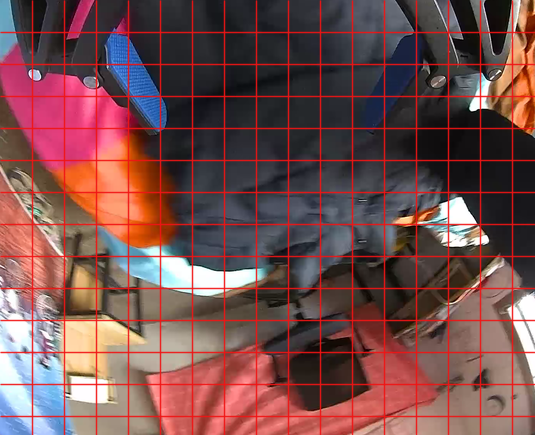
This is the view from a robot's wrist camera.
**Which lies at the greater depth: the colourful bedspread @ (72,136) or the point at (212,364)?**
The point at (212,364).

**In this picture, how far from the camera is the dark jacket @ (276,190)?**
About 265 mm.

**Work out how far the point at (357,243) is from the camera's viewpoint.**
About 438 mm.

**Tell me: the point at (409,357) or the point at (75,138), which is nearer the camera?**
The point at (75,138).

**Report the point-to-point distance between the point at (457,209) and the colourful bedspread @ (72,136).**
About 756 mm.

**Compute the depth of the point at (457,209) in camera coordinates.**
About 468 mm.

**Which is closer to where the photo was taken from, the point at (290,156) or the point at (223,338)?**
The point at (290,156).

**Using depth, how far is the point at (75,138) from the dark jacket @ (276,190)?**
About 230 mm.

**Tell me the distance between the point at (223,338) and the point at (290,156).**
About 1727 mm.

